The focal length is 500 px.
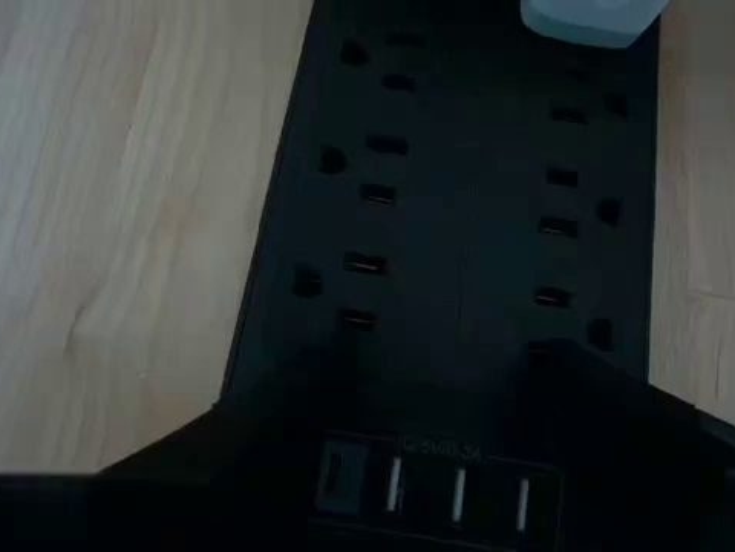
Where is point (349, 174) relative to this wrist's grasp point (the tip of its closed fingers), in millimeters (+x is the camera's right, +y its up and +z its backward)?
(-18, 43, -6)

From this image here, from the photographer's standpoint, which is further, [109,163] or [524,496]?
[109,163]

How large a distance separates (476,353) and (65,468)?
0.097 meters

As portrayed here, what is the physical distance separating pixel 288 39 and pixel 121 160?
5.6cm

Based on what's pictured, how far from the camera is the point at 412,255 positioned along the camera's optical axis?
11.0 centimetres

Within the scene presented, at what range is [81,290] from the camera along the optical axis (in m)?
0.124

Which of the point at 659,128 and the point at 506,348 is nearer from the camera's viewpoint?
the point at 506,348

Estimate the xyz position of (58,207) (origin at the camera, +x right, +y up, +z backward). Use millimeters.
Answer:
(-78, 17, -128)

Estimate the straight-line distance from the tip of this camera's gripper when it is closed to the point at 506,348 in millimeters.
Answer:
17

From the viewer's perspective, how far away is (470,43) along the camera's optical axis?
12.2 cm

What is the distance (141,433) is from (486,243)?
91mm

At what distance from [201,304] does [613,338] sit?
97mm

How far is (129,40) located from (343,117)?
0.222 ft

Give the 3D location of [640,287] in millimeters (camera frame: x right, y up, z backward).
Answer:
(63, -3, -111)

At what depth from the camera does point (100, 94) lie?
0.134 m

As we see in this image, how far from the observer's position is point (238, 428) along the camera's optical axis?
68 mm

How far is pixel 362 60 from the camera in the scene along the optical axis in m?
0.123

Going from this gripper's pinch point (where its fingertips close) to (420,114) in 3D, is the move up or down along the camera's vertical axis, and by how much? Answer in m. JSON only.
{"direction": "up", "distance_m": 0.058}

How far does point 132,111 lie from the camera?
13.3 cm

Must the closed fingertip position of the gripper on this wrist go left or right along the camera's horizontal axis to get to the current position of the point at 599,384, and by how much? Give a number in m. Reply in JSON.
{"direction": "right", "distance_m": 0.025}

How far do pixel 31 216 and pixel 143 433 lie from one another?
62 mm

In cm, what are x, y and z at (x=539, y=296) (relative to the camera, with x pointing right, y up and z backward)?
(3.9, -0.5, -11.1)

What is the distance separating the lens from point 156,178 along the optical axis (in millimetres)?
130

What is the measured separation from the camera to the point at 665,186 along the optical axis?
0.133 meters
